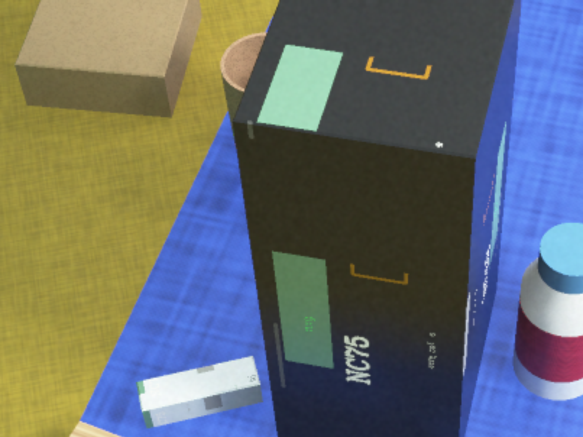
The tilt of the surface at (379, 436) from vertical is 0 deg.
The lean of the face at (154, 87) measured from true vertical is 0 deg.
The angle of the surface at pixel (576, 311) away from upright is 26 deg.
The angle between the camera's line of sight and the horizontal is 49 deg.
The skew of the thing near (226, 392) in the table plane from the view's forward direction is 82 deg.
